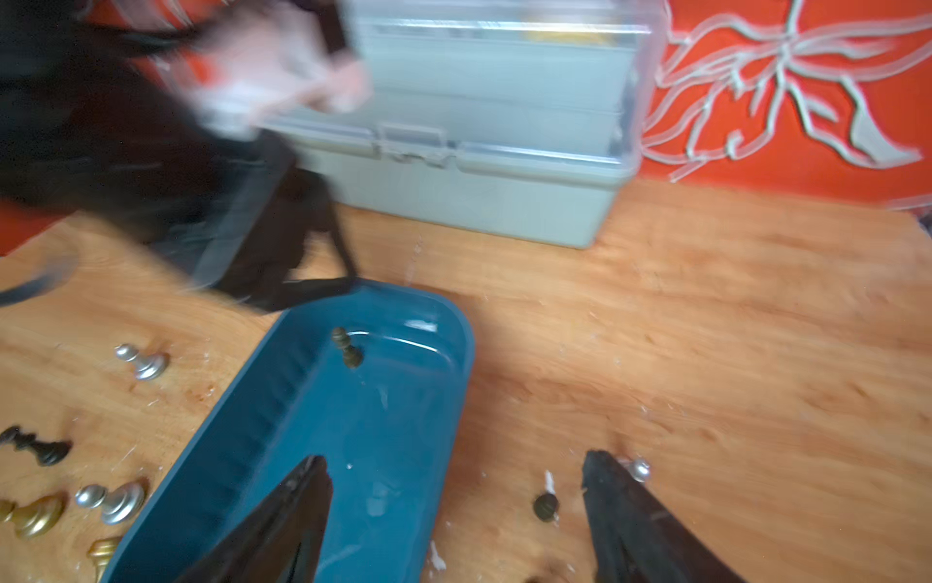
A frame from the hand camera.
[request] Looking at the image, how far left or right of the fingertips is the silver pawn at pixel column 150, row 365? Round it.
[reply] left by 12 inches
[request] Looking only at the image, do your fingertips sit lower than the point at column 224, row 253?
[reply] yes
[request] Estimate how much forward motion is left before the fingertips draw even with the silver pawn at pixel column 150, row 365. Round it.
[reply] approx. 7 inches
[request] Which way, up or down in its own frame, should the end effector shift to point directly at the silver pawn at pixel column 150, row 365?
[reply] down
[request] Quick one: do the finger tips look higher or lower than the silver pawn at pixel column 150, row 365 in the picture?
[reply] lower
